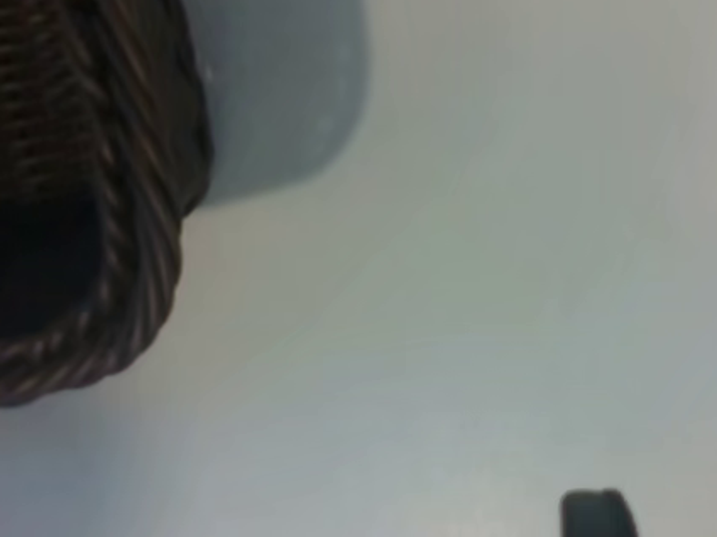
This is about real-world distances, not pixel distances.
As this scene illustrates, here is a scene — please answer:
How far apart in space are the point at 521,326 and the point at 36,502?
162 millimetres

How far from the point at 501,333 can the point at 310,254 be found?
0.200 ft

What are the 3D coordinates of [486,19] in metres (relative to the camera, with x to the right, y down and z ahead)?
(0.036, -0.070, 0.241)

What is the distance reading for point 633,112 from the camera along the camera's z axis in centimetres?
23.2

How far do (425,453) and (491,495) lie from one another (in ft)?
0.073

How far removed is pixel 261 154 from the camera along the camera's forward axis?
0.261 meters

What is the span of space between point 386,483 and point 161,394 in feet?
0.244

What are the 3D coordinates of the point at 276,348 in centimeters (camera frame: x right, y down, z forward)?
(-2.4, 2.4, 26.2)

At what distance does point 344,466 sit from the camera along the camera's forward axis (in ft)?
0.847

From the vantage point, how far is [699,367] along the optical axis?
231mm

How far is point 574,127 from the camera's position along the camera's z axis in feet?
0.776

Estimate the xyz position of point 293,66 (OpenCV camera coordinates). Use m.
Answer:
(-0.019, -0.059, 0.257)

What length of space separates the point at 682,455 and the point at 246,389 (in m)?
0.128

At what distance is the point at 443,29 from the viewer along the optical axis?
0.245 m

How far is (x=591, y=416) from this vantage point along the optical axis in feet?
0.785

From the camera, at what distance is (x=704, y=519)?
0.233m

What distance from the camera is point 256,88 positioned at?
261mm

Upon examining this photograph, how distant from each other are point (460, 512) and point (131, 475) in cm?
10.3
